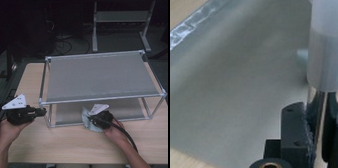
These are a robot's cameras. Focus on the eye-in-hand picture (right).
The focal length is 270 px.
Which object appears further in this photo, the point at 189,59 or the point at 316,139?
the point at 189,59

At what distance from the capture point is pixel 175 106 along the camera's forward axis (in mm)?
302

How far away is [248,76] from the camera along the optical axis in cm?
32.4

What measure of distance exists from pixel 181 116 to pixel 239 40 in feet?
0.446

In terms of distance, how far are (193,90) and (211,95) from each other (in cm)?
2.4

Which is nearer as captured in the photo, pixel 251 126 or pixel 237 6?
pixel 251 126

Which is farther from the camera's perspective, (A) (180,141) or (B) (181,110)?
(B) (181,110)

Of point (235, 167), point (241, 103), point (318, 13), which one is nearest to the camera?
point (318, 13)

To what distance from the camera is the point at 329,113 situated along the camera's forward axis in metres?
0.087

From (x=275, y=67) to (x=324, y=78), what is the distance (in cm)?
25.2

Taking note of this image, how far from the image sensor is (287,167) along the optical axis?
0.070 m

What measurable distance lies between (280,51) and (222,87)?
3.53 inches

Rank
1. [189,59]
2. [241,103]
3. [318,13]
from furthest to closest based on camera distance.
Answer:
[189,59] > [241,103] > [318,13]

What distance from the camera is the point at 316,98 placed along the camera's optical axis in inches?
3.34

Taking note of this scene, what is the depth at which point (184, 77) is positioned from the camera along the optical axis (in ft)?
1.096

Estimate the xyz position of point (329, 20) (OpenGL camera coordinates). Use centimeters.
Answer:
(1.9, 1.6, -6.6)

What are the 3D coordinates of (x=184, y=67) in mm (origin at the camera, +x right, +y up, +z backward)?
(-83, 19, -346)

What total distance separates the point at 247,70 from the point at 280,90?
0.052 m

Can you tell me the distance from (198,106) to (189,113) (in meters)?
0.012

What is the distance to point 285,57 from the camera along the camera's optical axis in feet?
1.121

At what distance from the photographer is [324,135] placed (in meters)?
0.091

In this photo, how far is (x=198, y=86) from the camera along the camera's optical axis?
320 mm

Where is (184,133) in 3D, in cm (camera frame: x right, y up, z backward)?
(-6.7, -4.9, -27.5)
